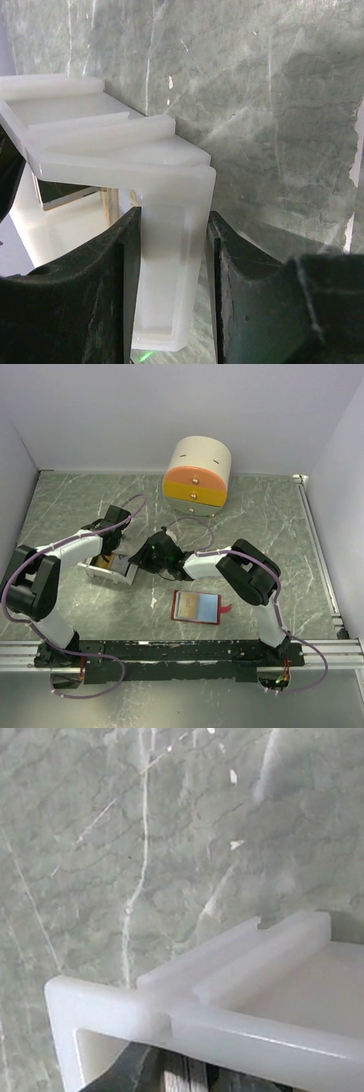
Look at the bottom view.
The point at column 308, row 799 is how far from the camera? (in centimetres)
17

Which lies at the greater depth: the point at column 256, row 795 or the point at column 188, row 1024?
point at column 256, row 795

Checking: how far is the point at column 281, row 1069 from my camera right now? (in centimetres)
11

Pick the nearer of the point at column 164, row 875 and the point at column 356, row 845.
point at column 356, row 845

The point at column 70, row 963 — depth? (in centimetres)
26

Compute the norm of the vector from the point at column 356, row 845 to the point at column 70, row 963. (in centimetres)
14

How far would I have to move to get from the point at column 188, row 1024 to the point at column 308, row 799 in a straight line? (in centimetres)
8

